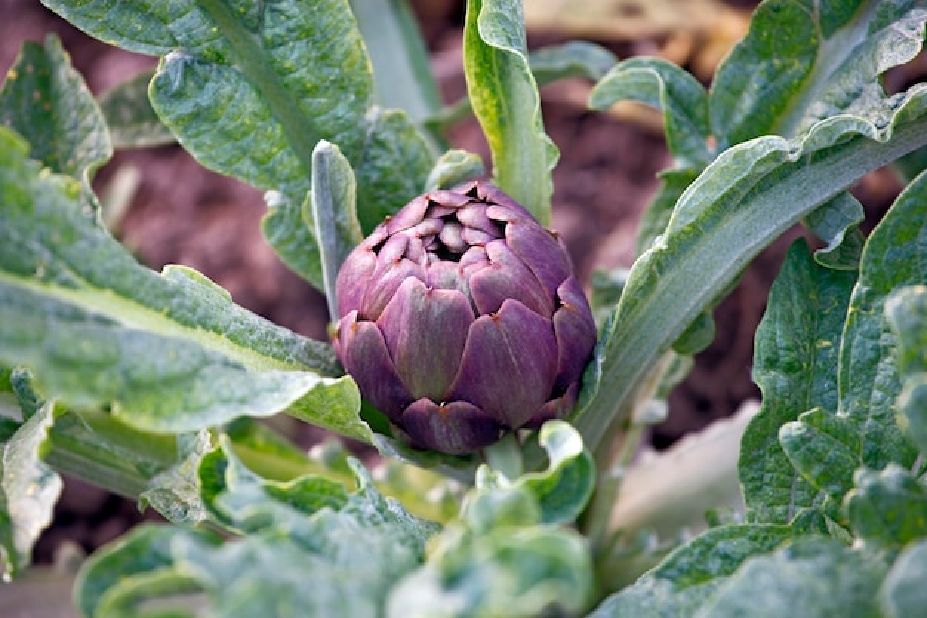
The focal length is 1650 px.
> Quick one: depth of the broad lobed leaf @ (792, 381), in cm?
59.3 centimeters
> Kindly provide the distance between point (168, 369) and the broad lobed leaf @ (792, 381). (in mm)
227 millimeters
